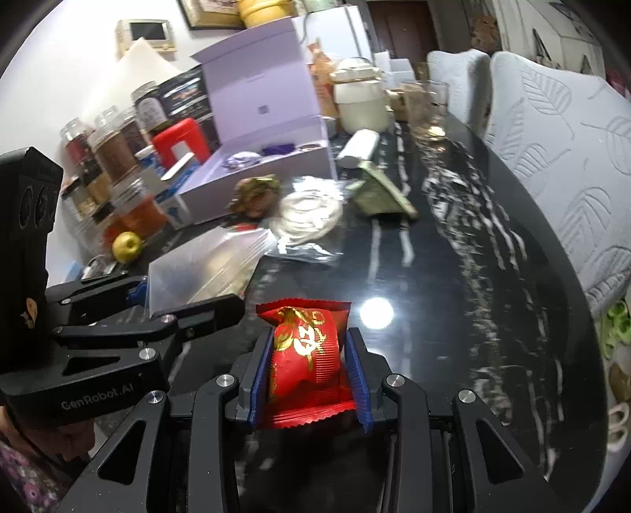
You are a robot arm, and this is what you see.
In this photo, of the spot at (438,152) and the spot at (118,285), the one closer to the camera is the spot at (118,285).
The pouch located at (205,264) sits 5 inches from the camera.
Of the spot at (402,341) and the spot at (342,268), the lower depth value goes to the spot at (402,341).
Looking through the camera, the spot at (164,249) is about 13 inches away.
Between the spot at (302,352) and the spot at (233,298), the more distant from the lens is the spot at (233,298).
